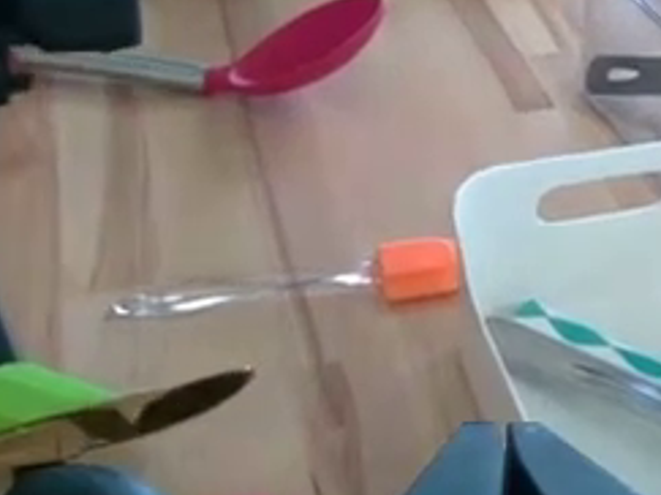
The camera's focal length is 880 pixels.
Q: Tell me the distance from the viewpoint to point x=482, y=335. [inches]
A: 12.0 in
Q: What distance separates point x=357, y=295 from point x=569, y=303? [inches]
A: 3.7 in
Q: How far off is point x=197, y=352 from whoever took this picture? [inches]
A: 14.8 in
